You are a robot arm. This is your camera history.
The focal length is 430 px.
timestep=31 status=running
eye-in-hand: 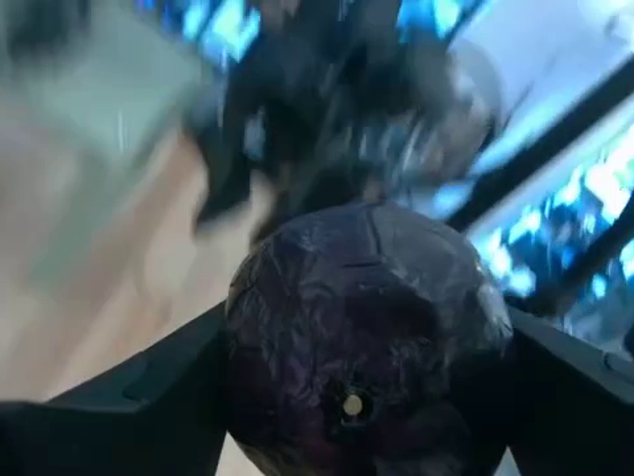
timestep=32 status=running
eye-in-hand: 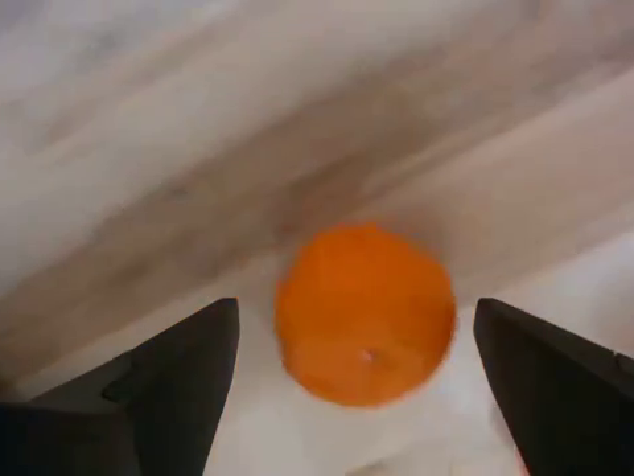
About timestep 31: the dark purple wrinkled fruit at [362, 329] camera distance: 7.5 cm
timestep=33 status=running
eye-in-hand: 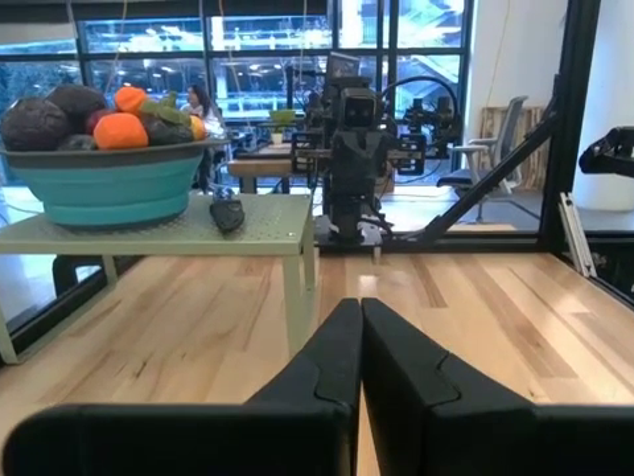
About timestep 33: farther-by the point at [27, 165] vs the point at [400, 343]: 30.0 cm
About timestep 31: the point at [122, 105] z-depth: 27.3 cm
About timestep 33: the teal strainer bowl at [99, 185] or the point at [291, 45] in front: The teal strainer bowl at [99, 185]
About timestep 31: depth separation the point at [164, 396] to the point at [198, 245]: 38.6 cm
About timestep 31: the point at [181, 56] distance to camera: 38.8 cm
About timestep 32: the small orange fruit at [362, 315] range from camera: 9.0 cm
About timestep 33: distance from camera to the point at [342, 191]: 72.5 cm
